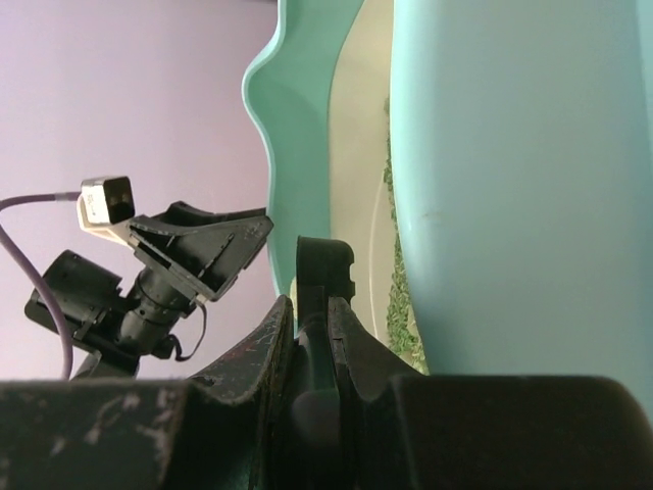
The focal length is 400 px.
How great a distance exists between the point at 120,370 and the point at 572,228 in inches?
16.37

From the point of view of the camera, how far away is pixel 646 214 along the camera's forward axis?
105 millimetres

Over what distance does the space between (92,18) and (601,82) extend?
842 millimetres

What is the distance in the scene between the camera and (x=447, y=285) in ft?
0.353

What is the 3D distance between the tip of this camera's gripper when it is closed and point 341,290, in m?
0.034

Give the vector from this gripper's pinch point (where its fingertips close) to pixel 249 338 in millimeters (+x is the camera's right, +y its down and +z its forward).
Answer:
(-16, 3, -48)

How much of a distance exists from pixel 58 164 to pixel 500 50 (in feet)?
2.559

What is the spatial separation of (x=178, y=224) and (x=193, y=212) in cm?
2.1

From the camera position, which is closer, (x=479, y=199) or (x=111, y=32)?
(x=479, y=199)

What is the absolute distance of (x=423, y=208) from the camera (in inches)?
4.27

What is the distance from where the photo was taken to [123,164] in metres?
0.717

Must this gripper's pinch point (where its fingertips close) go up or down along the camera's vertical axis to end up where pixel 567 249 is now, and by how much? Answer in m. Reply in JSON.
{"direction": "up", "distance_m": 0.020}

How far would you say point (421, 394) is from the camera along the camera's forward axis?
0.034 meters

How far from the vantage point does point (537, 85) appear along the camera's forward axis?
0.346ft

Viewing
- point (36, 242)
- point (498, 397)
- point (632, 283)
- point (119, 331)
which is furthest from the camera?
point (36, 242)

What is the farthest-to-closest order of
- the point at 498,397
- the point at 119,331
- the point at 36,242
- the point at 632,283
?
the point at 36,242 → the point at 119,331 → the point at 632,283 → the point at 498,397

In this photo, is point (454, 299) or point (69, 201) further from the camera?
point (69, 201)

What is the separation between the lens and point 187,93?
2.436 ft

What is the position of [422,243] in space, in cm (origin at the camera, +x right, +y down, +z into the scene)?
(2.6, -0.1, 11.0)

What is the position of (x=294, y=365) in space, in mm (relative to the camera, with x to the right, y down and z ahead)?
(-9, 31, 106)

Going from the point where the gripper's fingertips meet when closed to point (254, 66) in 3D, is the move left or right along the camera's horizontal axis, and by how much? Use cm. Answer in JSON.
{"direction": "left", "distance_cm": 5.6}

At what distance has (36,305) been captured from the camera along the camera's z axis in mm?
370

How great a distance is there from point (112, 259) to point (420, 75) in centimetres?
74.1

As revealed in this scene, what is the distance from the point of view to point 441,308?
0.359ft

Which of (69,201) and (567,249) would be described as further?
(69,201)

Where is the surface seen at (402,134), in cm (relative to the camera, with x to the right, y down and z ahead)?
(2.1, -3.2, 11.2)

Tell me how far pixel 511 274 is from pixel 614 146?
0.044 meters
